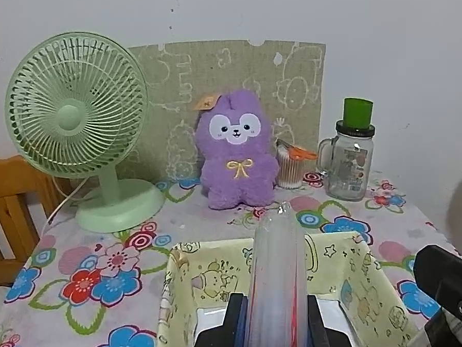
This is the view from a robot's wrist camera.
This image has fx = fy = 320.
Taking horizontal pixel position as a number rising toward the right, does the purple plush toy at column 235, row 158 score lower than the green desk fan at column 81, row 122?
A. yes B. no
B
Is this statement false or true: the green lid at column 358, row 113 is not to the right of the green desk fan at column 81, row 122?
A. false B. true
A
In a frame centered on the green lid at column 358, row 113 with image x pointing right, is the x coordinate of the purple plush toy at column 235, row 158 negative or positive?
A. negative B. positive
A
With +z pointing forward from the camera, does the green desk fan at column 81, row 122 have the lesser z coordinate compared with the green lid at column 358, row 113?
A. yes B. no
A
